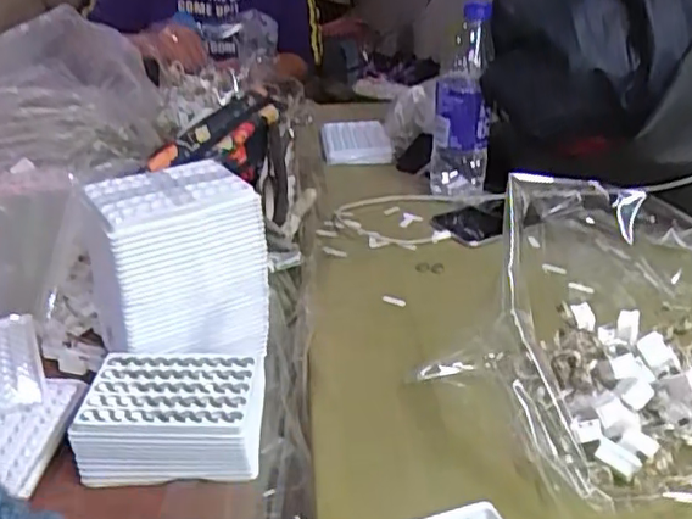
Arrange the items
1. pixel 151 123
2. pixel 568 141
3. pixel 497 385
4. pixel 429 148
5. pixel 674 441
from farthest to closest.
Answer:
pixel 151 123, pixel 429 148, pixel 568 141, pixel 497 385, pixel 674 441

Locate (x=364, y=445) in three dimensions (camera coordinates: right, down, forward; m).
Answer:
(0.013, 0.133, 0.521)

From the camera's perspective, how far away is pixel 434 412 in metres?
0.54

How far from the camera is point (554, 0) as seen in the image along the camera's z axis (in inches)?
29.13

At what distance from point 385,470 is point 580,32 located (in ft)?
1.51

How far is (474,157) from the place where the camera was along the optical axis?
0.84 meters

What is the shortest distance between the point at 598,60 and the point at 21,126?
0.69 meters

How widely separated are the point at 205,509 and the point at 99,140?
1.660 ft

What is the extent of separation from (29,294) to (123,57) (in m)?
0.53

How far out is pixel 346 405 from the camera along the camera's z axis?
1.827ft

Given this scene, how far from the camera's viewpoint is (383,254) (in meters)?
0.76

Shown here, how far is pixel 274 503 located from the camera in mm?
505

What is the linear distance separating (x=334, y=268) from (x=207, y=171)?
0.17 metres

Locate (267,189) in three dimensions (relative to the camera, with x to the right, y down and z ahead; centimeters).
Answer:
(-9.3, -8.3, 85.4)

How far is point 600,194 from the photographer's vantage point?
44.5cm

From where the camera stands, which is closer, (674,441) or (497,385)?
(674,441)

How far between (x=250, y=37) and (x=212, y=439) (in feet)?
3.25

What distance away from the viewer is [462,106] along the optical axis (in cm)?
81.8

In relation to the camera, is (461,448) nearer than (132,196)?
Yes

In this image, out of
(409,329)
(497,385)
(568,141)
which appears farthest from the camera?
(568,141)

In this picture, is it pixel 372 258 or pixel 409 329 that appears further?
pixel 372 258

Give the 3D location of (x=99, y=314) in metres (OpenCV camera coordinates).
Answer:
(-0.237, 0.053, 0.690)

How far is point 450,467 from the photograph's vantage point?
0.50 metres
